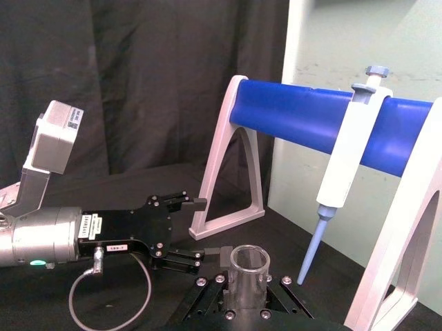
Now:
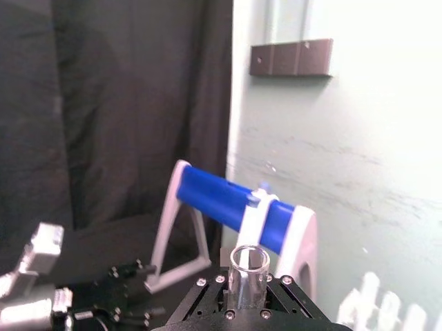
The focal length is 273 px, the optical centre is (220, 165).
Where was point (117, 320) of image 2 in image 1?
[158, 255]
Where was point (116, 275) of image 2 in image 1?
[157, 205]
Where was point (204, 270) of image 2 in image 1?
[257, 219]
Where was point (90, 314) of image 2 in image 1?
[125, 247]
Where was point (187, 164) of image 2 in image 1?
[244, 78]
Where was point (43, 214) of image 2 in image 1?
[77, 154]
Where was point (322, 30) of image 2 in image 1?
out of view
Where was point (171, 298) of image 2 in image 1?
[221, 247]
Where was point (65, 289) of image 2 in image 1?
[95, 215]
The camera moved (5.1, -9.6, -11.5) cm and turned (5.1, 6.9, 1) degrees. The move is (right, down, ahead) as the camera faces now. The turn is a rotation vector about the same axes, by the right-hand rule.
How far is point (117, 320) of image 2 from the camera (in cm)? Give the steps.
Same point in image 1: (158, 255)
Lens distortion: small
With the camera's turn undone = (158, 255) rotated by (-5.1, -6.9, -1) degrees = (121, 288)
Parallax in y = 288 − 320 = -32 px
Pixels from centre = 288 − 165 = 123 px
Depth = (focal length × move down − pixels from centre × move ahead) / parallax = (273 × (-9.6) − 123 × (-11.5)) / (-32) = (-2620.8 − (-1414.5)) / (-32) = -1206.3 / (-32) = 37.7 cm
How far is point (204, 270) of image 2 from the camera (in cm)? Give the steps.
Same point in image 1: (257, 219)
Lens distortion: small
With the camera's turn undone = (257, 219) rotated by (-5.1, -6.9, -1) degrees = (225, 244)
Parallax in y = 244 − 270 = -26 px
Pixels from centre = 244 − 165 = 79 px
Depth = (focal length × move down − pixels from centre × move ahead) / parallax = (273 × (-9.6) − 79 × (-11.5)) / (-26) = (-2620.8 − (-908.5)) / (-26) = -1712.3 / (-26) = 65.9 cm
